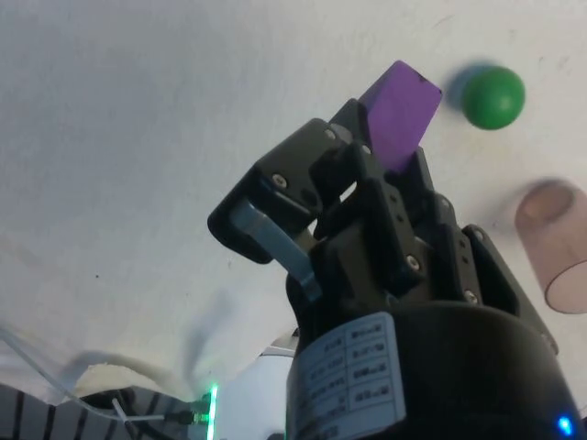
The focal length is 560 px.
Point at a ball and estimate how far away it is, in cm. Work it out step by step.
Pixel: (492, 97)
Edge pixels: (492, 68), (492, 129)
Size in the image = 129 - 68 = 61 px
Real size ≈ 4.2 cm
Distance from the camera = focal length × real size / size in the image = 560 × 4.2 / 61 = 38.6 cm
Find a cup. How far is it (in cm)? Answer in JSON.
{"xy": [554, 244], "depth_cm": 43.6}
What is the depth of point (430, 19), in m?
0.38
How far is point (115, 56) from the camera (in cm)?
39.3
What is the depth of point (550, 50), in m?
0.40
